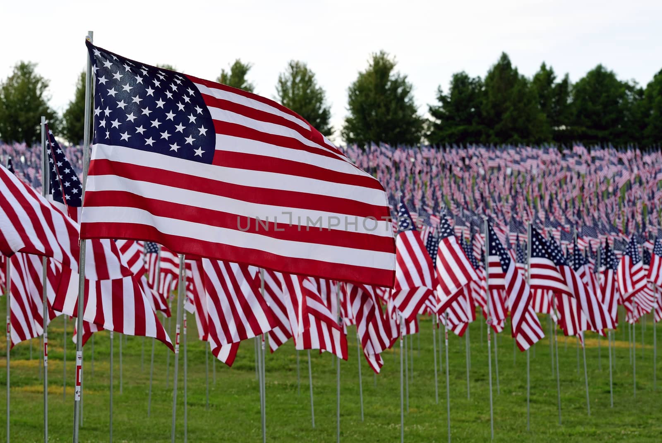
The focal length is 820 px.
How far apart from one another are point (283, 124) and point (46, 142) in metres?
5.30

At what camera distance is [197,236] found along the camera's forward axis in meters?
7.41

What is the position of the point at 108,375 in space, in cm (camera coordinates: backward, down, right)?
(-2523, 472, -682)

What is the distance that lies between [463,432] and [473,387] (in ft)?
22.7

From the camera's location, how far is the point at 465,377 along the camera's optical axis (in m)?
26.6

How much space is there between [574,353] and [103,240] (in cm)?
2636

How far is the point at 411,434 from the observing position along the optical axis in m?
18.2

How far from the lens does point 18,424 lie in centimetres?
1770

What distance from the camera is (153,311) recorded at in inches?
388

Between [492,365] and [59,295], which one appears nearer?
[59,295]

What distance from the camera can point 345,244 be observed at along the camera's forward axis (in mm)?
7848

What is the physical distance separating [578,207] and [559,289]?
41.7 meters

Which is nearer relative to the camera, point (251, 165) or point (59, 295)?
point (251, 165)

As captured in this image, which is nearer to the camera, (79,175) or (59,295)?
(59,295)

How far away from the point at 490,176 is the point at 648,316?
35.1m

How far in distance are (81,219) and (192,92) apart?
1682 millimetres

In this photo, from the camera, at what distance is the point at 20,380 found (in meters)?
23.5

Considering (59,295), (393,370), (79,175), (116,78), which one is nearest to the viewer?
(116,78)

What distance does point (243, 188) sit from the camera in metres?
7.77

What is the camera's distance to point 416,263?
16000mm

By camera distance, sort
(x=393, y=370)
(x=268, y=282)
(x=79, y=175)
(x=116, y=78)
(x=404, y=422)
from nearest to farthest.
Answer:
(x=116, y=78), (x=268, y=282), (x=404, y=422), (x=393, y=370), (x=79, y=175)

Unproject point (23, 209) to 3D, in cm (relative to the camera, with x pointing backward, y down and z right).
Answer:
(-877, -13, -327)

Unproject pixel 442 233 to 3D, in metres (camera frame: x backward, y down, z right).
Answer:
(-17.58, 0.26, 2.37)
